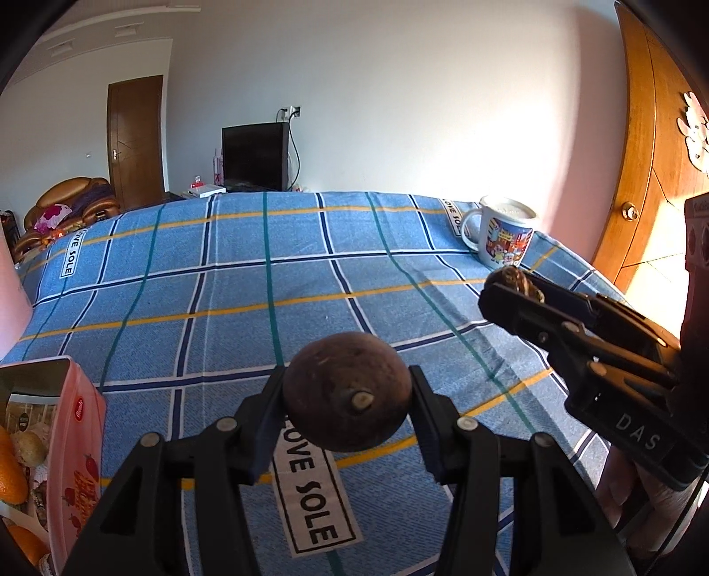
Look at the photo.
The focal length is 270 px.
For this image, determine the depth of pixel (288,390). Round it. 9cm.
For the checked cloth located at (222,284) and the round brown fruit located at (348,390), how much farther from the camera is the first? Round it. 18cm.
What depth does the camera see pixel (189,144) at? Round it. 237cm.
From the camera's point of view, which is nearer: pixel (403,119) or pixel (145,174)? Pixel (403,119).
